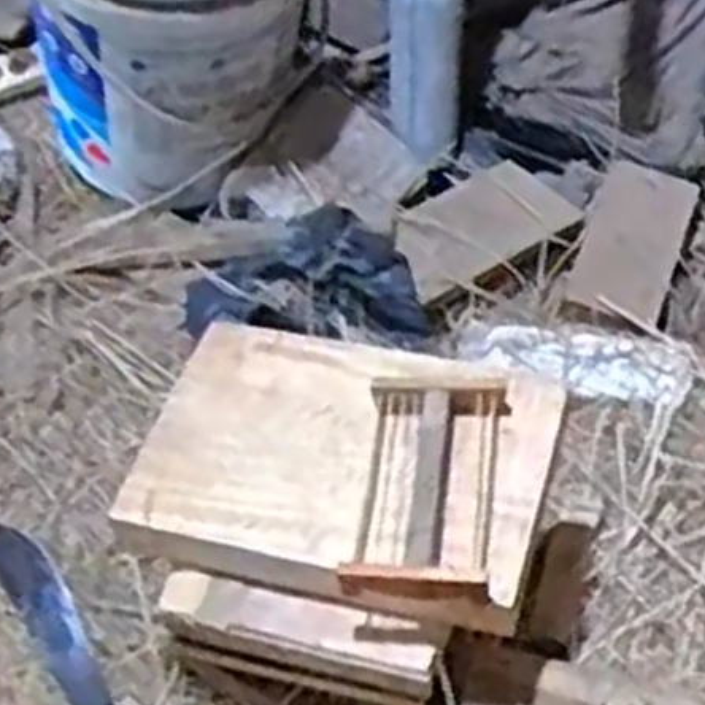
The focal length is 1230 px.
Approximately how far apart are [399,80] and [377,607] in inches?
26.97

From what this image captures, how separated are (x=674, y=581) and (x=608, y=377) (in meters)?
0.218

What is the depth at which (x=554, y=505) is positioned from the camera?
1.021 m

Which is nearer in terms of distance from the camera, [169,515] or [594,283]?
[169,515]

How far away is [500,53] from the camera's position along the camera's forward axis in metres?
1.379

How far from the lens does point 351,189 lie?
50.36 inches

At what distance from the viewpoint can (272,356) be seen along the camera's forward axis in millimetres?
926

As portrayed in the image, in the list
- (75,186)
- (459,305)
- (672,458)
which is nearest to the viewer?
(672,458)

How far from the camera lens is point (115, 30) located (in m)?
1.110

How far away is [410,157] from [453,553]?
58.9 cm

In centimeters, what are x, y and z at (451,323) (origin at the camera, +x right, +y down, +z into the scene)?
(9.5, -2.8, 118.0)

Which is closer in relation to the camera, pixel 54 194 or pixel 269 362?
pixel 269 362

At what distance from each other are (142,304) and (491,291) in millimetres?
341

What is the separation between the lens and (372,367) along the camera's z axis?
0.911 m

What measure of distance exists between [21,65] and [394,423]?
2.522ft

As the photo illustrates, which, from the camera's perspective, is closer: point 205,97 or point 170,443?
point 170,443

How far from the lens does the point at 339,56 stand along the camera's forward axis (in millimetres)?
1423

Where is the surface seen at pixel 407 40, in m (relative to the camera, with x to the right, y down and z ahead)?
(0.057, -0.324, 1.273)

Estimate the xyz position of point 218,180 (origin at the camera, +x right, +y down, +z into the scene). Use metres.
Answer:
(-0.138, -0.178, 1.283)

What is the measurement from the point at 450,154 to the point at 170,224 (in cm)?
30.9

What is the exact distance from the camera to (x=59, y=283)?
1.199 meters

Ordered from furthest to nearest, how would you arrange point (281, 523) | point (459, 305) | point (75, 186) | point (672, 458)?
point (75, 186), point (459, 305), point (672, 458), point (281, 523)

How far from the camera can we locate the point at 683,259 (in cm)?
126.6
